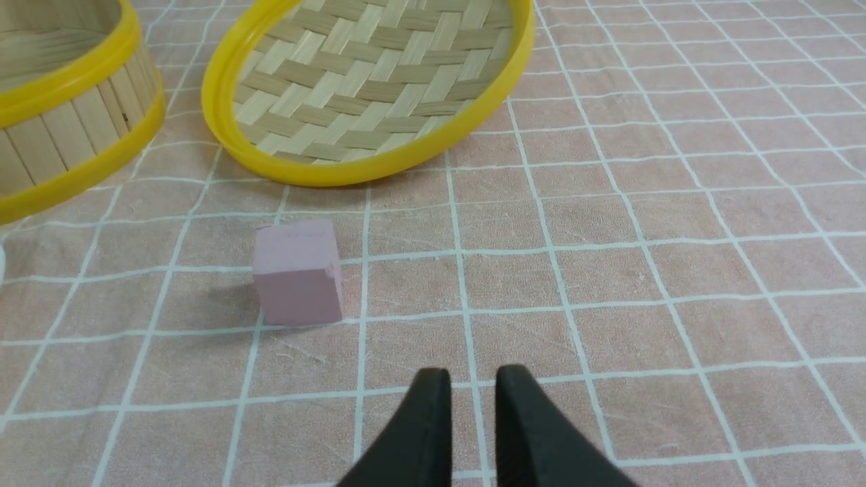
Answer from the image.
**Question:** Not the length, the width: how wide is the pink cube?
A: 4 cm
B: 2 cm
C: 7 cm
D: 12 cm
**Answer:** A

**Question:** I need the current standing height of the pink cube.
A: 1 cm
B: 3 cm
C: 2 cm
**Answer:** B

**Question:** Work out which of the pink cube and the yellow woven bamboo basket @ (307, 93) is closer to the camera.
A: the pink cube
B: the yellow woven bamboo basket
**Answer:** A

